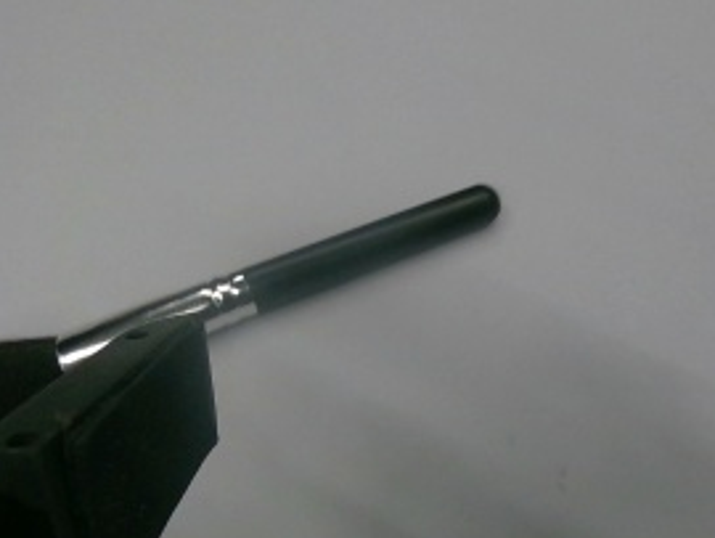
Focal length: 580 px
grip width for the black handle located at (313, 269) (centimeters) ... 1.1
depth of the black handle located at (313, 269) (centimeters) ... 14.8
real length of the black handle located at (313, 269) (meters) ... 0.070
